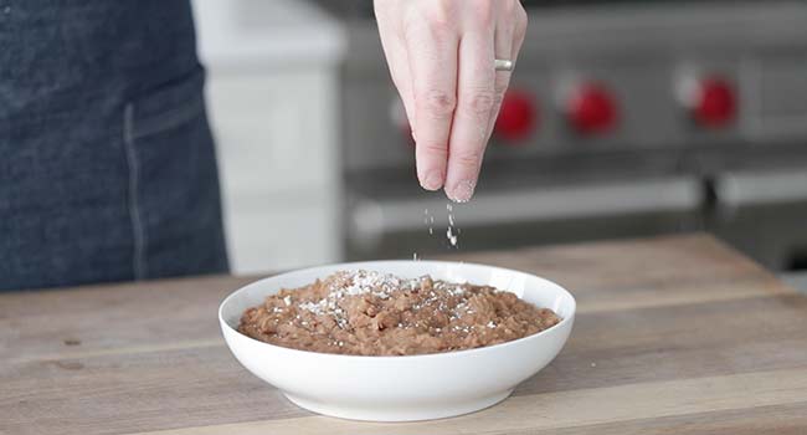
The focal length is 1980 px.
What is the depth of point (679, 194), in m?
2.087
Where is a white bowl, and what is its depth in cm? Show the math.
Location: (400, 373)
Edges: (238, 361), (566, 338)
Size in the image = sqrt((566 - 238)^2 + (361 - 338)^2) = 329 px
Physical size: about 18.1 cm
Depth = focal length * physical size / size in the image = 1980 * 18.1 / 329 = 108.9 cm
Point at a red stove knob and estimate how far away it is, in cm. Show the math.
Location: (517, 117)
Edges: (509, 143), (523, 92)
Size in the image = sqrt((523 - 509)^2 + (143 - 92)^2) = 53 px
Physical size: about 5.5 cm
Depth = focal length * physical size / size in the image = 1980 * 5.5 / 53 = 205.5 cm
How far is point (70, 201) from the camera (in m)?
1.456
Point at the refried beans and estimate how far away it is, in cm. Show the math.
Location: (392, 316)
Edges: (241, 318), (556, 316)
Size in the image = sqrt((556 - 241)^2 + (318 - 316)^2) = 315 px
Physical size: about 18.1 cm
Depth = focal length * physical size / size in the image = 1980 * 18.1 / 315 = 113.8 cm
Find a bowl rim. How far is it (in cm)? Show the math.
Location: (400, 357)
Edges: (219, 317), (576, 310)
Size in the image = sqrt((576 - 219)^2 + (317 - 310)^2) = 357 px
Physical size: about 20.4 cm
Depth = focal length * physical size / size in the image = 1980 * 20.4 / 357 = 113.1 cm
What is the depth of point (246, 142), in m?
2.019
